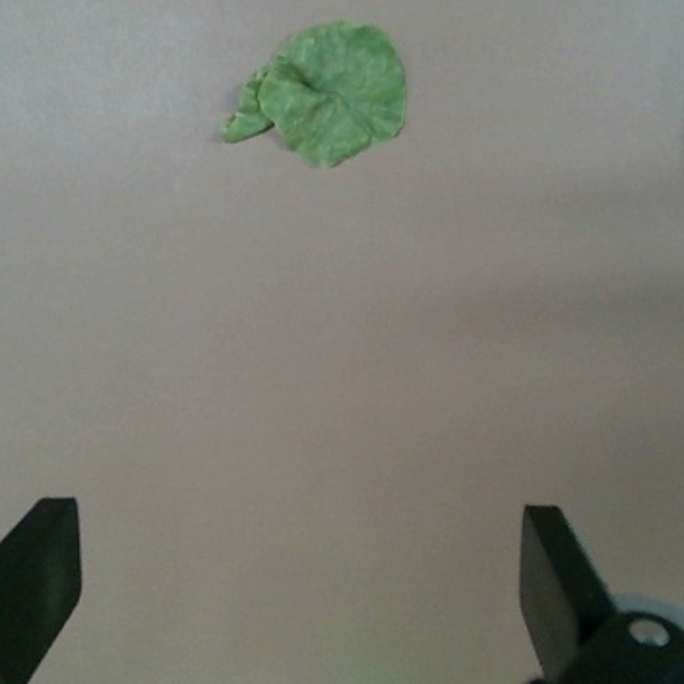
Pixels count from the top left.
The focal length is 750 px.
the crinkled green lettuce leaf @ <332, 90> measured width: 0.12 m
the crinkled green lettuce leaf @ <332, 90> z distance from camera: 0.58 m
